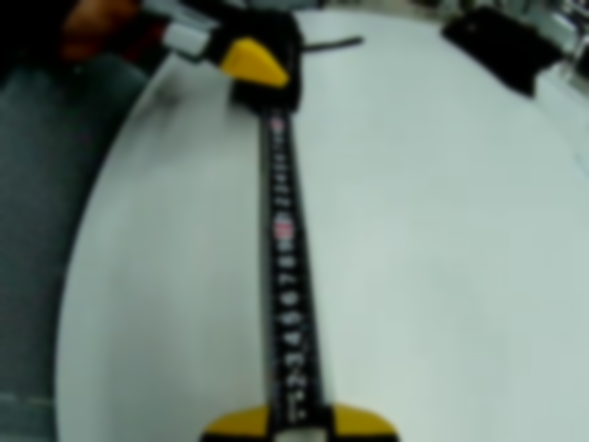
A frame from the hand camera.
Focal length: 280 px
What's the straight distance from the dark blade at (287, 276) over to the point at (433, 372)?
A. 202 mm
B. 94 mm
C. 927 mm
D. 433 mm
B
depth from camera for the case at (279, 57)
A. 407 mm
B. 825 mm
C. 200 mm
C
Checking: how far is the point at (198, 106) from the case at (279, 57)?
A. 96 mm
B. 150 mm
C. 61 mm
A
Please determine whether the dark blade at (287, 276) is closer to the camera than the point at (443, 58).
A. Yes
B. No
A
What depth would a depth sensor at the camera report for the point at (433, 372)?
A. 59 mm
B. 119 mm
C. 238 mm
B
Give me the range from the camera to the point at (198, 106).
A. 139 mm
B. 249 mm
B
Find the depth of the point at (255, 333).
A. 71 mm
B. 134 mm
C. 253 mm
B
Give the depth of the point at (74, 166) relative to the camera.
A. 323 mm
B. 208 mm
B
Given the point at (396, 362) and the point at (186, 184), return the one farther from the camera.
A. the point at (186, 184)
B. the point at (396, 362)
A
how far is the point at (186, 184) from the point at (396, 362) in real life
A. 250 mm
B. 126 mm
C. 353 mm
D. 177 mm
D
